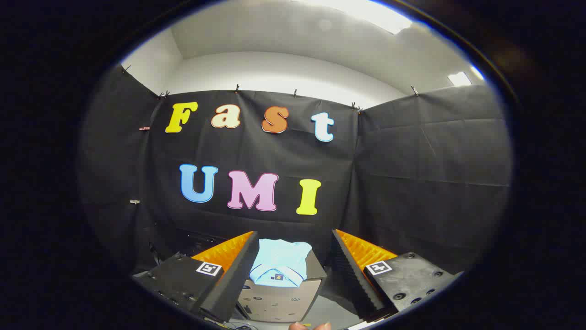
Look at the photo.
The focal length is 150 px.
depth from camera for the folded light-blue shirt @ <280, 262>
(Unit: inches) Digits only.
20
So is the plain white room wall @ <274, 73> further from the camera than 26 in, would you say? Yes or no?
yes
From the camera's point of view, is point <307, 87> or point <271, 101> farther away?
point <307, 87>
Can you estimate how far the folded light-blue shirt @ <280, 262> is from the plain white room wall @ <274, 73> (inches)? Digits only.
65
Compute the depth of point <300, 90> in camera coordinates. (Unit: inches) Digits only.
45
Please tell me the depth of point <343, 153> as seen from the camera. (Unit: inches) Digits only.
46
How far into the scene is point <313, 226>, counting from the camera (inches)? Digits only.
43
depth of point <239, 146>
(Unit: inches) Digits only.
40
